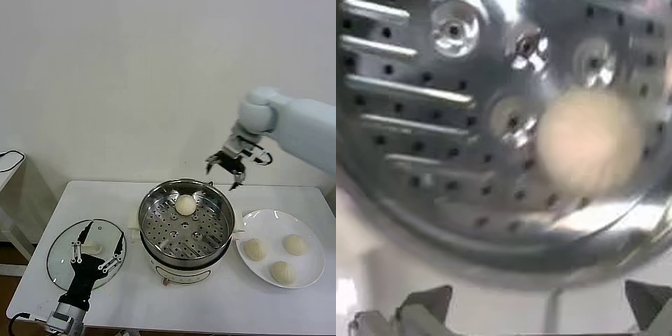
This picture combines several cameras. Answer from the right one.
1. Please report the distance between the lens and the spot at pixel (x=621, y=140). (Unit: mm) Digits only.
305
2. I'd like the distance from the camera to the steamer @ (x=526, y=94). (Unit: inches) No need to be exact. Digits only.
13
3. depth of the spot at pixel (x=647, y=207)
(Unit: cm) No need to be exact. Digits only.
32
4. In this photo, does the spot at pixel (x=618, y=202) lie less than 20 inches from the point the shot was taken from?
yes
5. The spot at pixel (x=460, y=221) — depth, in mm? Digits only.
322
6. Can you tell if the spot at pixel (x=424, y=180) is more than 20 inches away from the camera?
no
